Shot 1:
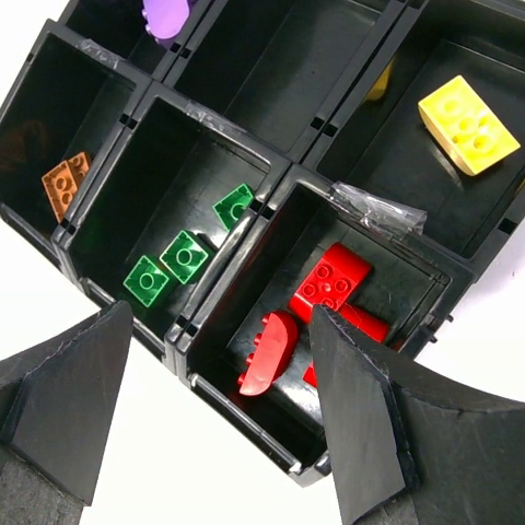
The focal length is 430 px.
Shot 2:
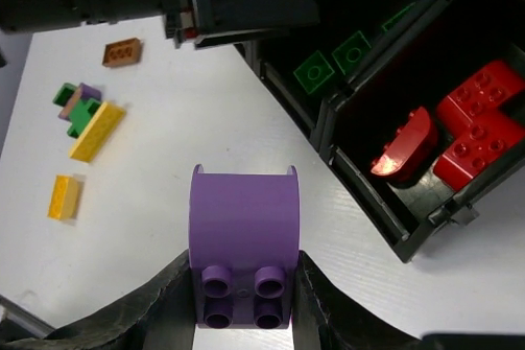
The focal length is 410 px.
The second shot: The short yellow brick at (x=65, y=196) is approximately 39 mm in width.
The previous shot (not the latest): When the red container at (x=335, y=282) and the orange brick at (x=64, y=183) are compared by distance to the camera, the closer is the red container.
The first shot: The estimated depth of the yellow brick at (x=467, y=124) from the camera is 286 mm.
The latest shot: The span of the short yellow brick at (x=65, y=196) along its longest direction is 61 mm.
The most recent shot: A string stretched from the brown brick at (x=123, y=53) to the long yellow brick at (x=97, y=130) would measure 114 mm.
